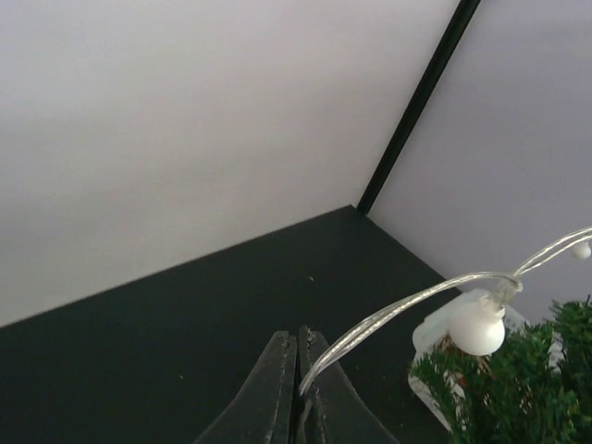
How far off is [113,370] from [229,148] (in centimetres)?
33.7

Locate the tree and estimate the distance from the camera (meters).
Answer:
(519, 385), 0.288 meters

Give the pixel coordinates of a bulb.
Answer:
[477, 326]

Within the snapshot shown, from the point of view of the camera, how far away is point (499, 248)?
32.13 inches

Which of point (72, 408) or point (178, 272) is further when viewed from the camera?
point (178, 272)

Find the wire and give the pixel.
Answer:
[407, 303]

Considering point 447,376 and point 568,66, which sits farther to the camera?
point 568,66

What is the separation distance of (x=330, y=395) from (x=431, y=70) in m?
0.877

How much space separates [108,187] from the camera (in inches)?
17.26

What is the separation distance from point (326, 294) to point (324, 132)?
30.4cm

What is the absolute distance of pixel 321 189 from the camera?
32.11 inches

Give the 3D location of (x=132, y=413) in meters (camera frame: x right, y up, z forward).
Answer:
(-0.195, -0.224, 0.427)

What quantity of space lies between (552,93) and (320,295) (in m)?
0.586

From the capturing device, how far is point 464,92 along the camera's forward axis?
0.790 metres

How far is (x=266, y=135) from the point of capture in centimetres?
57.7

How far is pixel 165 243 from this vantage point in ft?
1.870

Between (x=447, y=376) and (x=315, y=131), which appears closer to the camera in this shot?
(x=447, y=376)

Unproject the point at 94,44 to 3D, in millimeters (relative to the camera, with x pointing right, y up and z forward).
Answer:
(-188, 167, 333)

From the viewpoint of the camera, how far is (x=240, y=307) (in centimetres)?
59.8

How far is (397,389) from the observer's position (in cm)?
56.7
